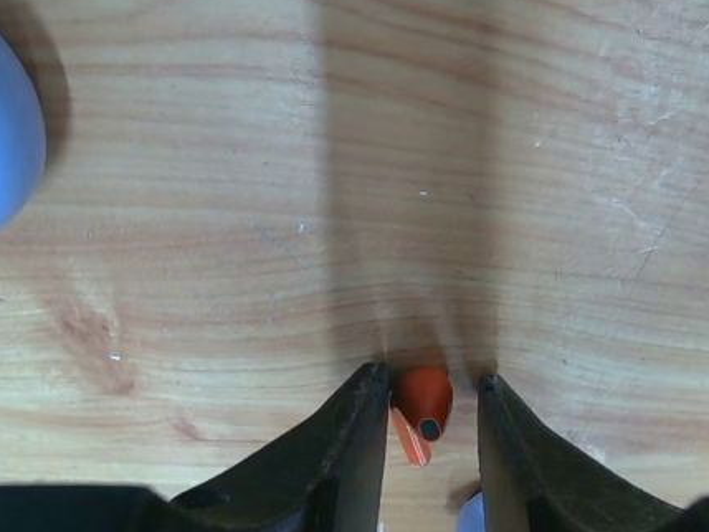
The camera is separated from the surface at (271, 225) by 131 millimeters.
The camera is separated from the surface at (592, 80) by 107 millimeters.
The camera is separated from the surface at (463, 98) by 112 millimeters.
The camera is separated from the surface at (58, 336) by 154 millimeters.
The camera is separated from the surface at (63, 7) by 113 millimeters.
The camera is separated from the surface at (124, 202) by 132 millimeters.
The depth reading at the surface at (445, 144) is 117 millimeters.
